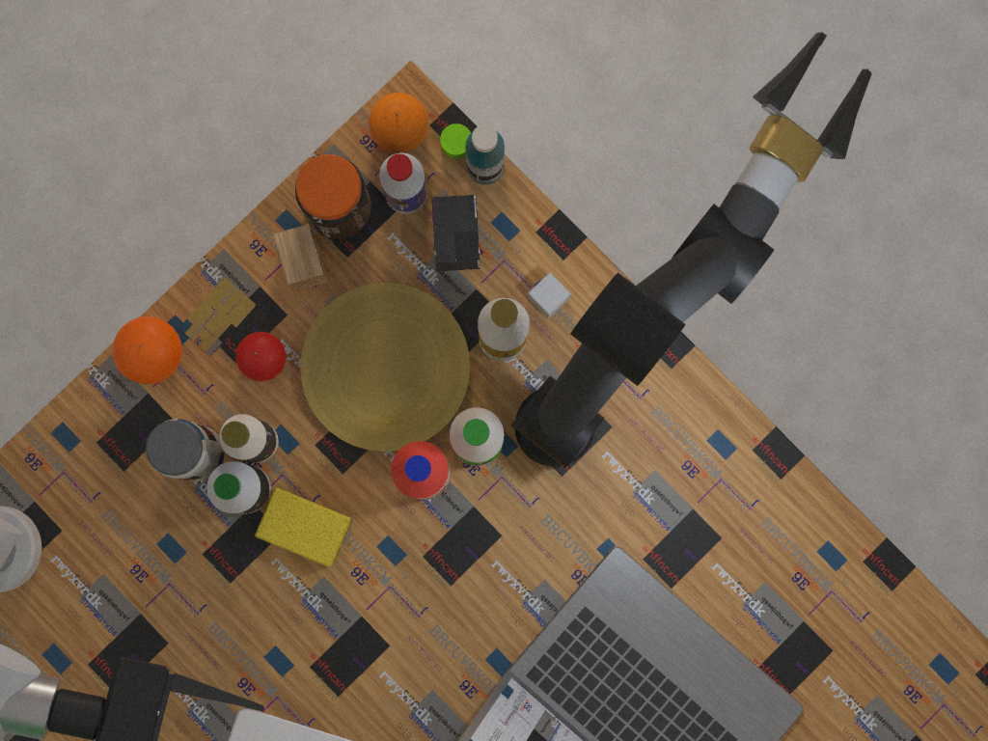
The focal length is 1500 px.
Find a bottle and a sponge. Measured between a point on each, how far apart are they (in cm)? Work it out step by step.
Bottle: pixel (403, 183), depth ≈ 177.3 cm
Sponge: pixel (303, 527), depth ≈ 181.7 cm
Difference in the image plane ≈ 42.9 cm
Depth difference = 181.7 - 177.3 = 4.4 cm
Total distance = sqrt(difference in the image plane^2 + depth difference^2) = sqrt(42.9^2 + 4.4^2) = 43.1 cm
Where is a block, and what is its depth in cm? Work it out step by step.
Position in the image: (300, 258)
Edges: (292, 229), (309, 287)
Span in pixels = sqrt((309 - 292)^2 + (287 - 229)^2) = 60 px
Physical span ≈ 7.3 cm
Distance from the camera = focal length * physical span / span in pixels = 1500 * 7.3 / 60 = 182.5 cm
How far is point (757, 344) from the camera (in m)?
2.692
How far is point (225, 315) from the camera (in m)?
1.881
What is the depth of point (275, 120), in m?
2.731
